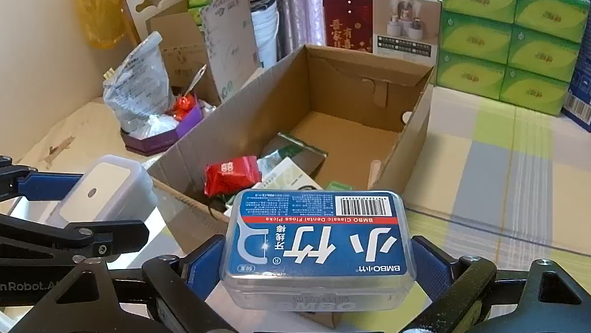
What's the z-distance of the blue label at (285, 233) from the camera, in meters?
0.130 meters.
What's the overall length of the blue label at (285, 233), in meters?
0.067 meters.
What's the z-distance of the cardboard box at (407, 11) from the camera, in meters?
0.554 meters.
